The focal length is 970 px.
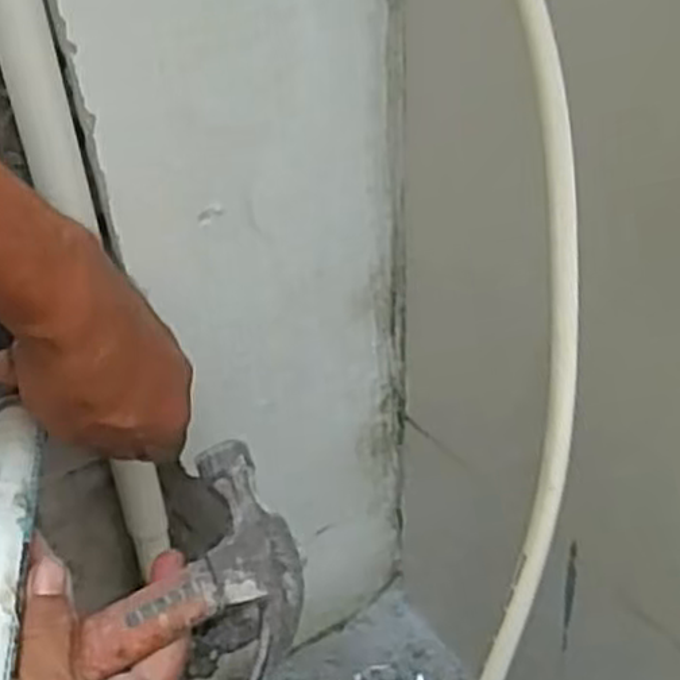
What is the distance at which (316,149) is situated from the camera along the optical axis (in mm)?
522

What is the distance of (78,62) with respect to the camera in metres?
0.429

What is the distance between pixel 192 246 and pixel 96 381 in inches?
4.66

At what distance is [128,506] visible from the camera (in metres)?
0.587

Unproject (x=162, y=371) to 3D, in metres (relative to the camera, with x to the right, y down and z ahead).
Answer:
(-0.083, 0.015, 0.447)

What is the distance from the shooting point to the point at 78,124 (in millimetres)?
452

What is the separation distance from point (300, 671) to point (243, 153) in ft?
1.287

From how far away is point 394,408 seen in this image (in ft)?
2.142

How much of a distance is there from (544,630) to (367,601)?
4.93 inches

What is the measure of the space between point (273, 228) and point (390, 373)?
15.3cm

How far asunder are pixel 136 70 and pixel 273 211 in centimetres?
11.2

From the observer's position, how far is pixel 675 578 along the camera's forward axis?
72.9 cm

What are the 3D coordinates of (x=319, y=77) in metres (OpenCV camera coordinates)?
(-0.012, -0.135, 0.501)

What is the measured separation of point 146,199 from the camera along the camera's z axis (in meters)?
0.480

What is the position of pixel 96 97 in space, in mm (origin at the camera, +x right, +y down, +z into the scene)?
(-113, -113, 441)

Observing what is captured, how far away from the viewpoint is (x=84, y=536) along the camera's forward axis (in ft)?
2.016

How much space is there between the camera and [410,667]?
0.699 metres
